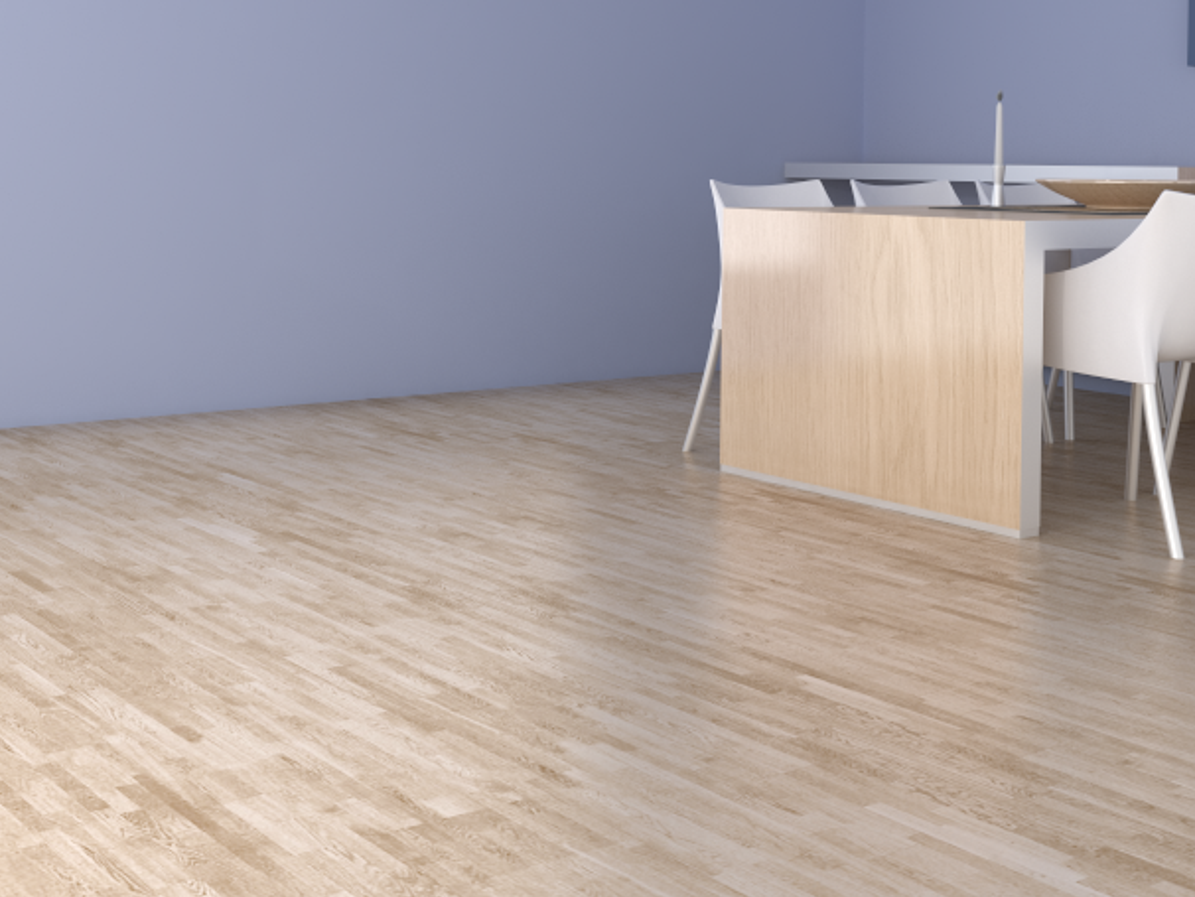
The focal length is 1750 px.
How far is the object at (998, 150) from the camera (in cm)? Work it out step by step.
Endpoints: (1001, 93), (996, 207)
Actual span ≈ 33.8 cm
Span in pixels = √((1001 − 996)² + (207 − 93)²) = 114 px
Distance from the camera = focal length × actual span / span in pixels = 1750 × 33.8 / 114 = 518.9 cm
